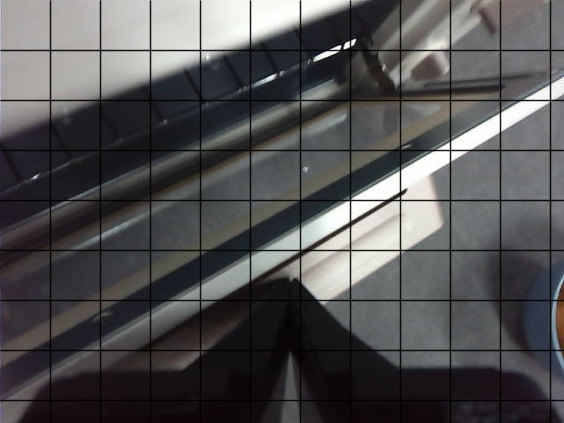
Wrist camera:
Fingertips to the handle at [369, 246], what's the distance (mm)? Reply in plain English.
Distance is 50 mm.
